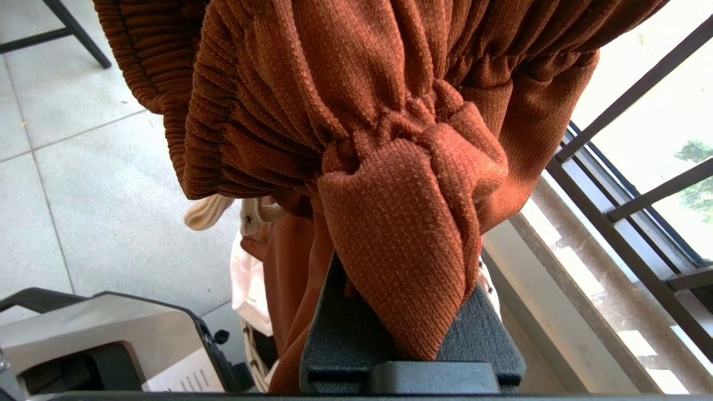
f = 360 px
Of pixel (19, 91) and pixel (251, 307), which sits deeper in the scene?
Pixel (19, 91) is more distant.
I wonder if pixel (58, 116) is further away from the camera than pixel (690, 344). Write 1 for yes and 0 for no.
1
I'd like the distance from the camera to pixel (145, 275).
It's 85.5 cm away.
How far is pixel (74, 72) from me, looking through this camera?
I'd estimate 114.8 cm.
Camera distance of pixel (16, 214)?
I'd say 91.2 cm.
